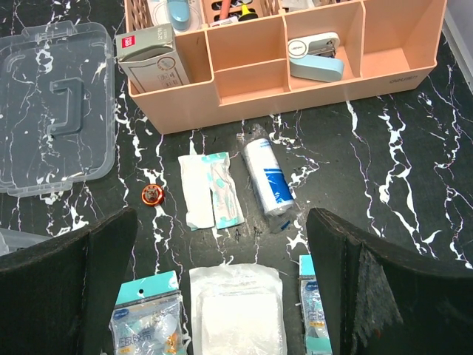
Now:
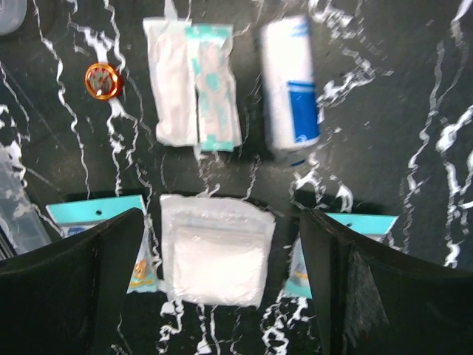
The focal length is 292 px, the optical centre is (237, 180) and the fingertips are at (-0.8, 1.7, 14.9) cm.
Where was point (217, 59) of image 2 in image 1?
[222, 170]
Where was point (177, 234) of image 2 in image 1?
[203, 302]
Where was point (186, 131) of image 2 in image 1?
[206, 217]
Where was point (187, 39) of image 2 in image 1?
[203, 163]
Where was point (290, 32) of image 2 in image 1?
[259, 145]
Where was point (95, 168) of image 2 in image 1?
[141, 257]
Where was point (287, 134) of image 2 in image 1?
[270, 200]
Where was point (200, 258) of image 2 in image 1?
[224, 320]
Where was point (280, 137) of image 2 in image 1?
[267, 204]
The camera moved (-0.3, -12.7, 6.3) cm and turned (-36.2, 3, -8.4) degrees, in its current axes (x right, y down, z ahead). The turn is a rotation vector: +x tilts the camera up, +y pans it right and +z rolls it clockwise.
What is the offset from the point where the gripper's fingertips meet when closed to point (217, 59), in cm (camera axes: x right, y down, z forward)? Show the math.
Match in image 1: (222, 170)
Lens distortion: small
Corrected for the turn = (222, 170) rotated by (36.2, -3, 8.4) degrees = (218, -54)
Disparity in y = -54 - 59 = -113 px
Pixels from centre = -54 - 180 = -234 px
Depth = (focal length * move down - pixels from centre * move ahead) / disparity = (292 * (-12.7) - (-234) * 6.3) / (-113) = (-3708.4 - (-1474.2)) / (-113) = -2234.2 / (-113) = 19.8 cm
Right of the camera = (x - centre x) * depth / focal length = (217 - 237) * 19.8 / 292 = -1.4 cm
Down from the camera = (y - centre y) * depth / focal length = (59 - 180) * 19.8 / 292 = -8.2 cm
From the fingertips = (right, down, depth) - fingertips = (-1.4, -8.2, 19.8) - (-0.8, 1.7, 14.9) = (-0.6, -9.9, 4.9) cm
Would closing now pinch that exact spot? no
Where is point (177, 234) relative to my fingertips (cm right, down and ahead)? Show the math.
Match in image 1: (203, 302)
Lens distortion: small
Corrected for the turn = (203, 302) rotated by (36.2, -3, 8.4) degrees = (186, 103)
Disparity in y = 103 - 234 = -131 px
Pixels from centre = 103 - 180 = -77 px
Depth = (focal length * move down - pixels from centre * move ahead) / disparity = (292 * (-12.7) - (-77) * 6.3) / (-131) = (-3708.4 - (-485.1)) / (-131) = -3223.3 / (-131) = 24.6 cm
Right of the camera = (x - centre x) * depth / focal length = (177 - 237) * 24.6 / 292 = -5.1 cm
Down from the camera = (y - centre y) * depth / focal length = (234 - 180) * 24.6 / 292 = 4.5 cm
From the fingertips = (right, down, depth) - fingertips = (-5.1, 4.5, 24.6) - (-0.8, 1.7, 14.9) = (-4.3, 2.8, 9.7) cm
Would closing now pinch that exact spot? no
